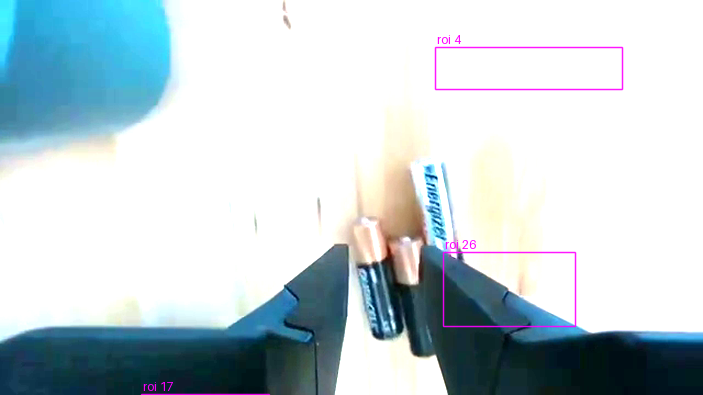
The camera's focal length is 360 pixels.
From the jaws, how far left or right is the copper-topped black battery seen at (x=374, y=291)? For the copper-topped black battery seen at (x=374, y=291): 0.3 cm to the left.
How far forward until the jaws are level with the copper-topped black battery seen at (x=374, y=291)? Approximately 2.1 cm.
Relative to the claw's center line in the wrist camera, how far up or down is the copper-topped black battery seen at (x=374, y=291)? Shift 2.4 cm down to line up.
